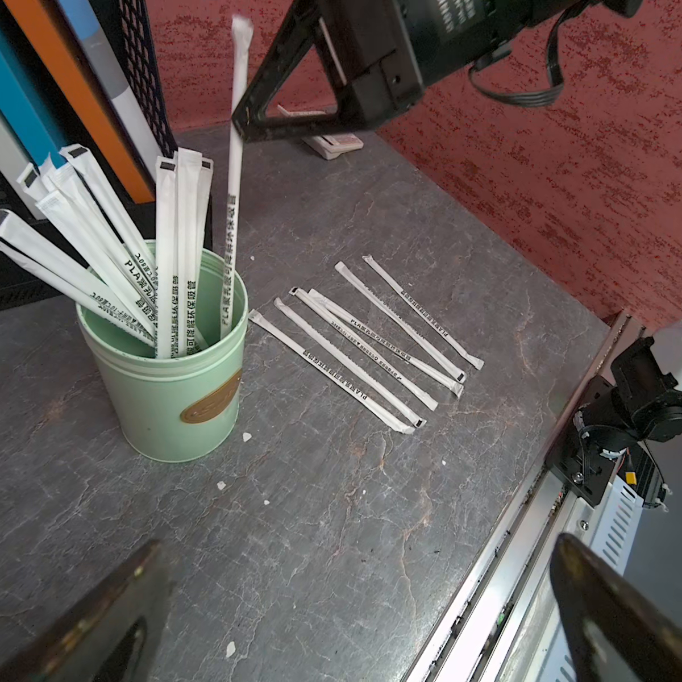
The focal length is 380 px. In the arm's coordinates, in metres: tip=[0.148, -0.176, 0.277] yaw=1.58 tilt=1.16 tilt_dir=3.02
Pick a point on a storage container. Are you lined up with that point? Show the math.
Storage container: at (172, 407)
Going straight down, the gripper lands at: (261, 631)
Gap right in the image ≈ -0.090 m
Gap up in the image ≈ 0.117 m
Image right, in the arm's axes = (cos(yaw), sin(yaw)) = (cos(1.58), sin(1.58)) = (-0.009, 1.000)
Image up, in the arm's axes = (-sin(yaw), cos(yaw)) = (-1.000, -0.009)
Move = gap right * image right + gap up * image up = -0.090 * (-0.009, 1.000) + 0.117 * (-1.000, -0.009) = (-0.116, -0.091) m
Goal = tip + move = (0.148, -0.176) + (-0.116, -0.091) = (0.032, -0.267) m
Distance to move = sqrt((-0.116)^2 + (-0.091)^2) = 0.147 m
Lined up (within 0.02 m)? 0.147 >= 0.02, so no
